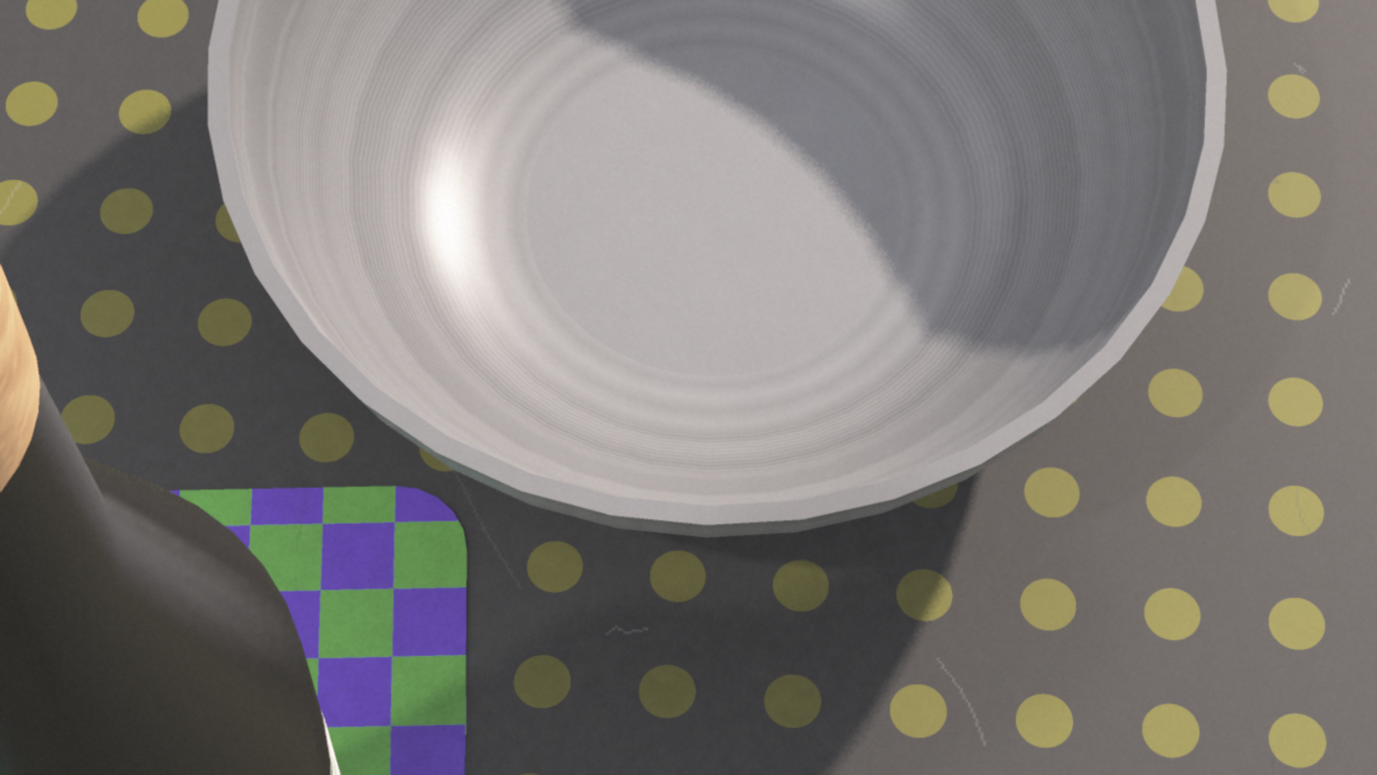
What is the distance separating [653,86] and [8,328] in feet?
0.927

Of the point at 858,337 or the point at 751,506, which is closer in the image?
the point at 751,506

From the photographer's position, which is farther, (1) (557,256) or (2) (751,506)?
(1) (557,256)

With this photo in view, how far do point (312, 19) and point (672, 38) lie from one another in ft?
0.212

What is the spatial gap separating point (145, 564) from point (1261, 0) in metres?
0.293

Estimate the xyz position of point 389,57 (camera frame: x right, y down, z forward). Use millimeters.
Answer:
(-49, -54, 515)

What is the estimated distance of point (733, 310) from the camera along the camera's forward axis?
50.9cm

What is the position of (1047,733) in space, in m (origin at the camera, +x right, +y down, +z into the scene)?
(0.055, 0.053, 0.481)

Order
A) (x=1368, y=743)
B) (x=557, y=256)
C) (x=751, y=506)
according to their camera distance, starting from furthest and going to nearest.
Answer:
(x=557, y=256) > (x=1368, y=743) > (x=751, y=506)

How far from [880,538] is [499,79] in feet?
0.337

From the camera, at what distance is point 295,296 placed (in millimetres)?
459

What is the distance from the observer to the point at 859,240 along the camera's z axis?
51.5 cm

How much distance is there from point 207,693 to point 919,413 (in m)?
0.198

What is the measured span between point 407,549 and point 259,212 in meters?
0.060

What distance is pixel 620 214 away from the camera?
0.517 meters

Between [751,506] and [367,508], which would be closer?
[751,506]

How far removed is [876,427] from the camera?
49.2cm

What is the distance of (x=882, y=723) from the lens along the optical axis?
481 millimetres

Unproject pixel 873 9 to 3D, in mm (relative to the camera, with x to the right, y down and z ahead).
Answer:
(31, -64, 530)

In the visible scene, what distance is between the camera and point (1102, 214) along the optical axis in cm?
49.6

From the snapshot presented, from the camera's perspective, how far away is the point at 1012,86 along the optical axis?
0.518 metres

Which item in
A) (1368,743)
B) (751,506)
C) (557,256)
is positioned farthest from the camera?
(557,256)

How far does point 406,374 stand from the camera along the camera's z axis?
0.482m
